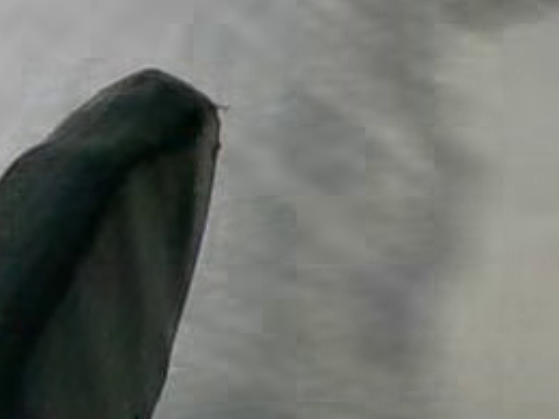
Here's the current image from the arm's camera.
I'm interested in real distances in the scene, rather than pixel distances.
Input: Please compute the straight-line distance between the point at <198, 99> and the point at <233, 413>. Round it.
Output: 0.42 meters
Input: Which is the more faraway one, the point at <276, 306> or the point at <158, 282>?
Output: the point at <276, 306>
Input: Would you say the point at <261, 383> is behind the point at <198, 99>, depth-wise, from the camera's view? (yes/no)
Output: yes
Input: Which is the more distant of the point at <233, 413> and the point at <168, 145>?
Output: the point at <233, 413>
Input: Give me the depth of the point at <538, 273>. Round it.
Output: 0.38 meters
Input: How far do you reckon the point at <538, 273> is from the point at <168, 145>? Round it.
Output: 0.31 meters
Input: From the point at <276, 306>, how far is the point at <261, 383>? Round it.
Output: 0.05 meters
